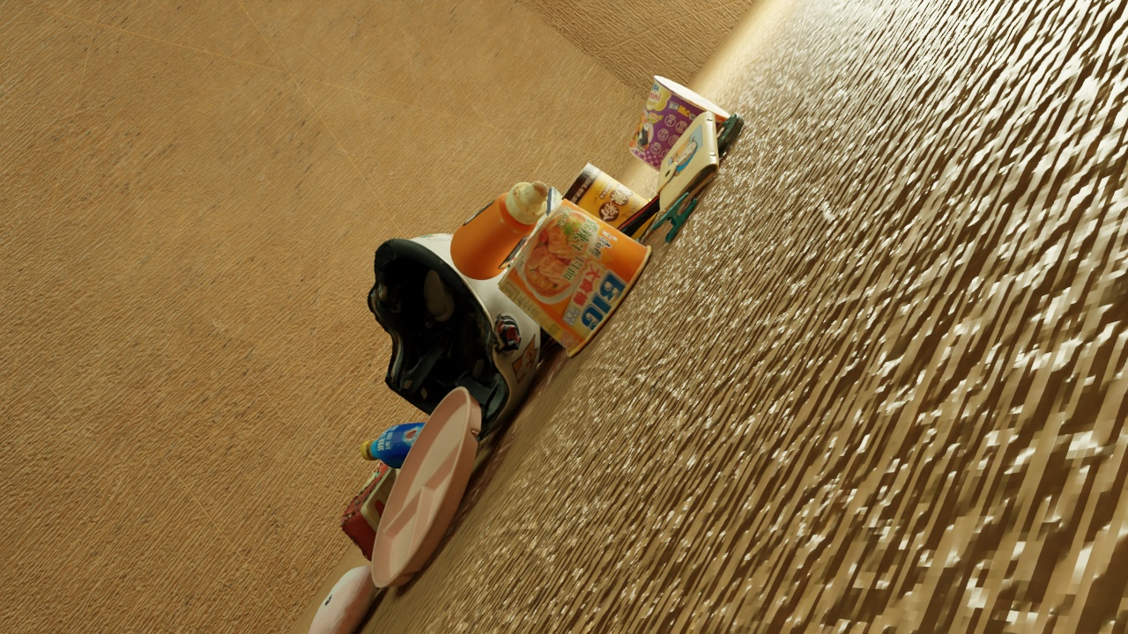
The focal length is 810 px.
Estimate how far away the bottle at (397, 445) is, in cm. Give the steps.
Edge pixels: (362, 456), (424, 424)
Physical size ~ 9.9 cm
Size in pixels = sqrt((424 - 362)**2 + (456 - 424)**2) = 70 px
Distance = focal length * physical size / size in pixels = 810 * 9.9 / 70 = 114.6 cm
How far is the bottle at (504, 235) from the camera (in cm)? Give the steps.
Edge pixels: (458, 271), (545, 184)
Physical size ~ 12.7 cm
Size in pixels = sqrt((545 - 458)**2 + (271 - 184)**2) = 123 px
Distance = focal length * physical size / size in pixels = 810 * 12.7 / 123 = 83.6 cm
